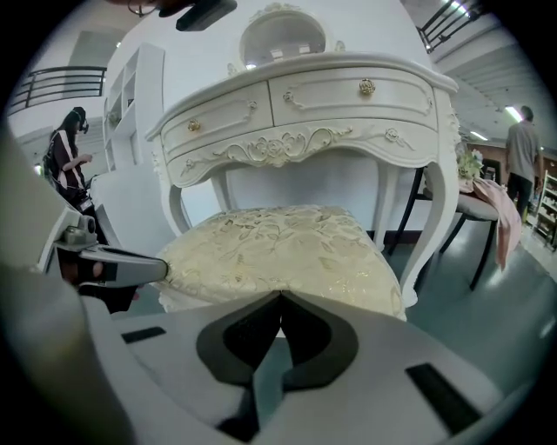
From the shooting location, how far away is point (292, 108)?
230mm

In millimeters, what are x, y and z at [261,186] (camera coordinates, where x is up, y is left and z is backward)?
(227, 116, -773)

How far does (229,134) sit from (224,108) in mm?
70

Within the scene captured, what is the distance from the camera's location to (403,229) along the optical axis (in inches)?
21.77

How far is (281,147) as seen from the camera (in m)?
0.266

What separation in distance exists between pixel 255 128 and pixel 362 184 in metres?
0.629

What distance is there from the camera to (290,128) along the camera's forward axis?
0.249 meters

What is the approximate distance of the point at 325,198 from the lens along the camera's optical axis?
28.49 inches

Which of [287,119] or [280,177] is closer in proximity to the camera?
[287,119]

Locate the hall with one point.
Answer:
[522,139]

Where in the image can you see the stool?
[279, 252]

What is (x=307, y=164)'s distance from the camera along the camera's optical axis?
66.2 cm

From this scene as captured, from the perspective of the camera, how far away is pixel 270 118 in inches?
9.93

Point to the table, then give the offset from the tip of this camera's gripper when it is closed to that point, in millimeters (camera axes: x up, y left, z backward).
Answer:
[305, 113], offset (288, -60, -122)

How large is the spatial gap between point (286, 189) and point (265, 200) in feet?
0.508

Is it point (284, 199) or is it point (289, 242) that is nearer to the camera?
point (289, 242)

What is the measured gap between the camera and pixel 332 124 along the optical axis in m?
0.223

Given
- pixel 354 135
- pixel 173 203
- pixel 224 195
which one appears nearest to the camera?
pixel 354 135

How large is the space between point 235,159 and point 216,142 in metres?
0.075

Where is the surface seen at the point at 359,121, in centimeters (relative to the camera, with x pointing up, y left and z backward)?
(20.7, -15.9, -20.1)
